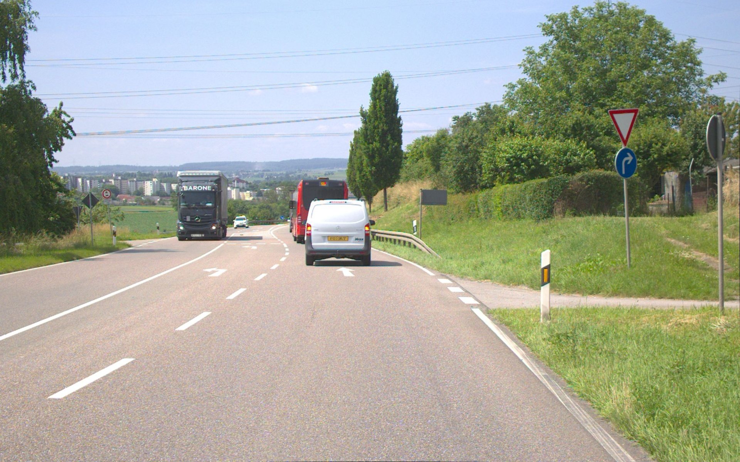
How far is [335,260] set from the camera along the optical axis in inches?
1467

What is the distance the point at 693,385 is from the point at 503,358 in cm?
419

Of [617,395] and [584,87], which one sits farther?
[584,87]

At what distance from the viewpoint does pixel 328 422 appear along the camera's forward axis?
380 inches

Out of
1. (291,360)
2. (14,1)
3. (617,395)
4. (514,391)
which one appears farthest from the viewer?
(14,1)

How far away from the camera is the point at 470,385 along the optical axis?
11.8m

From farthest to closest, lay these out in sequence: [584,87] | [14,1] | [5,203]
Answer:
1. [584,87]
2. [14,1]
3. [5,203]

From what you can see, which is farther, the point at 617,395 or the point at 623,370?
the point at 623,370

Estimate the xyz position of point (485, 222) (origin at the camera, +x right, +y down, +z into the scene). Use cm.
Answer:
(532, -18, 5963)

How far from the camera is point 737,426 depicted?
846 centimetres

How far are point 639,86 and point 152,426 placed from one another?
64655mm

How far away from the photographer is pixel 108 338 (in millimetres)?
15959

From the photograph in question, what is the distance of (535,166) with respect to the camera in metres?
55.6

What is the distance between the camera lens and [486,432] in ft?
30.1

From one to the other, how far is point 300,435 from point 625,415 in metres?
2.26

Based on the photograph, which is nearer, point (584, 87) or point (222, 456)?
point (222, 456)

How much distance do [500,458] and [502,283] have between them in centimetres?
2154

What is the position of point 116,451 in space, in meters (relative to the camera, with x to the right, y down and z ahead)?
(-1.62, 1.45, 8.53)

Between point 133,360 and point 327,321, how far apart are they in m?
5.25

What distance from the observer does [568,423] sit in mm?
9753

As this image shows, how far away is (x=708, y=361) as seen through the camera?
1233 centimetres

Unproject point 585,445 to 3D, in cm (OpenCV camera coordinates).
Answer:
(145, 145, 878)

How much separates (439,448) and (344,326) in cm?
916
